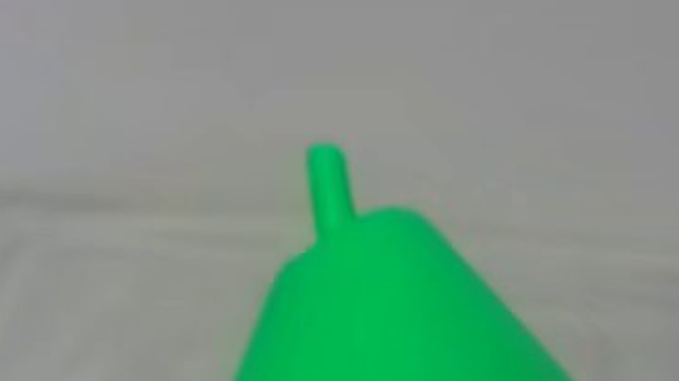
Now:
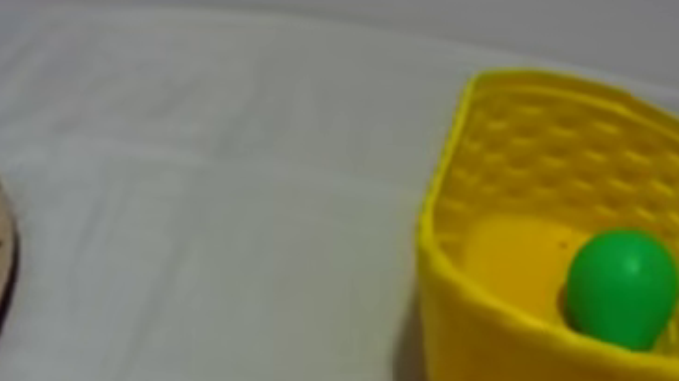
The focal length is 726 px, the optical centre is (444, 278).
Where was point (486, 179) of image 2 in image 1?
out of view
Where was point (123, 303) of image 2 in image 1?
out of view
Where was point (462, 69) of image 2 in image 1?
[506, 283]
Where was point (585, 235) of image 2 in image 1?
out of view
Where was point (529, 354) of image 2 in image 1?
out of view
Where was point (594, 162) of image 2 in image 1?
out of view
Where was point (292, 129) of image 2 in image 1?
out of view
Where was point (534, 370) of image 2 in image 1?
out of view
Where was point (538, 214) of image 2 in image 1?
out of view
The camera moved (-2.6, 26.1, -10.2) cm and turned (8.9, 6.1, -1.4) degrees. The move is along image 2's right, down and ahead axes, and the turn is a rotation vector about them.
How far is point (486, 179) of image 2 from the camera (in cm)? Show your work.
Same point in image 1: out of view, so can't triangulate
Depth ≈ 43.5 cm
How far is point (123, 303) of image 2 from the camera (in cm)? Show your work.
Same point in image 1: out of view, so can't triangulate
Depth ≈ 34.8 cm
